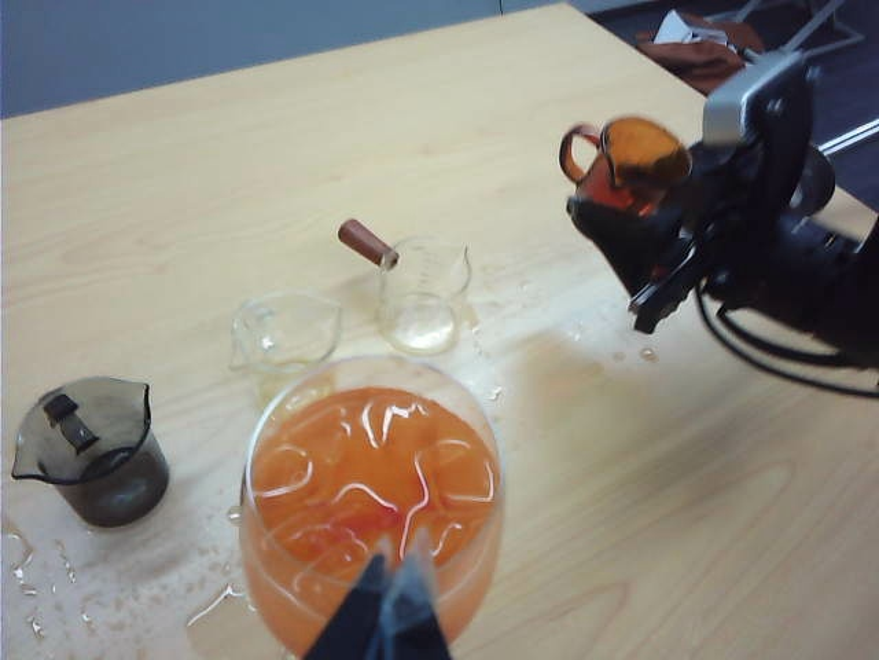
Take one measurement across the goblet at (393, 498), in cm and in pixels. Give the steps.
Real size ≈ 7.1 cm
Endpoints: (241, 514), (502, 488)
Apparent size = √((502 − 241)² + (514 − 488)²) = 262 px
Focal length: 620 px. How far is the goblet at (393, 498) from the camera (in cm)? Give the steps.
Distance from the camera = focal length × real size ÷ apparent size = 620 × 7.1 ÷ 262 = 16.8 cm
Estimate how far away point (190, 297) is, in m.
0.437
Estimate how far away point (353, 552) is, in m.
0.163
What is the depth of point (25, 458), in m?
0.290
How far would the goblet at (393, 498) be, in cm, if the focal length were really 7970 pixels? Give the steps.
Distance from the camera = focal length × real size ÷ apparent size = 7970 × 7.1 ÷ 262 = 216.0 cm
